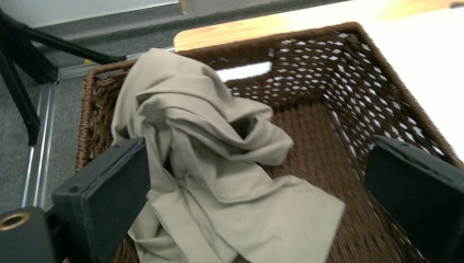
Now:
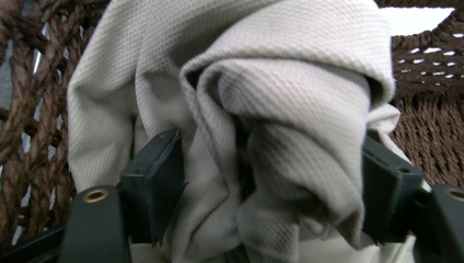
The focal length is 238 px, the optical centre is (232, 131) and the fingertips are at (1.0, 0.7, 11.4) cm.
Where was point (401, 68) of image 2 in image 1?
[270, 89]
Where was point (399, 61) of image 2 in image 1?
[267, 85]
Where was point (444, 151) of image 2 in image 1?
[314, 129]
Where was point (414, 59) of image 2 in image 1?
[273, 83]
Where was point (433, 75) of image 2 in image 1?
[294, 89]
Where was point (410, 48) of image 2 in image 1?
[265, 79]
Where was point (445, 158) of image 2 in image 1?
[315, 133]
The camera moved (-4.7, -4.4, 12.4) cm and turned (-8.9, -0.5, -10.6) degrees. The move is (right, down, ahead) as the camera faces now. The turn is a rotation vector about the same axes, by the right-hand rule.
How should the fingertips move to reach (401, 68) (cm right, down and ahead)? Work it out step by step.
Match in image 1: (270, 89)
Lens distortion: small
Without the rotation = (270, 89) rotated by (8.9, 0.5, 10.6) degrees = (284, 58)
Disparity in x = 284 - 401 = -117 px
Pixels from centre = 284 - 232 = 52 px
Depth = (focal length · move right - pixels from centre · move ahead) / disparity = (238 · (-4.7) - 52 · 12.4) / (-117) = (-1118.6 - 644.8) / (-117) = -1763.4 / (-117) = 15.1 cm
Right of the camera = (x - centre x) · depth / focal length = (401 - 232) · 15.1 / 238 = 10.7 cm
Down from the camera = (y - centre y) · depth / focal length = (68 - 131) · 15.1 / 238 = -4.0 cm
From the fingertips = (right, down, depth) - fingertips = (10.7, -4.0, 15.1) - (1.0, 0.7, 11.4) = (9.7, -4.7, 3.7) cm
Between the fingers? no
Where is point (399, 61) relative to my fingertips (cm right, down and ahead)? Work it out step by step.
Match in image 1: (267, 85)
Lens distortion: small
Without the rotation = (267, 85) rotated by (8.9, 0.5, 10.6) degrees = (282, 53)
Disparity in x = 282 - 399 = -117 px
Pixels from centre = 282 - 232 = 50 px
Depth = (focal length · move right - pixels from centre · move ahead) / disparity = (238 · (-4.7) - 50 · 12.4) / (-117) = (-1118.6 - 620) / (-117) = -1738.6 / (-117) = 14.9 cm
Right of the camera = (x - centre x) · depth / focal length = (399 - 232) · 14.9 / 238 = 10.5 cm
Down from the camera = (y - centre y) · depth / focal length = (61 - 131) · 14.9 / 238 = -4.4 cm
From the fingertips = (right, down, depth) - fingertips = (10.5, -4.4, 14.9) - (1.0, 0.7, 11.4) = (9.5, -5.1, 3.5) cm
Between the fingers? no
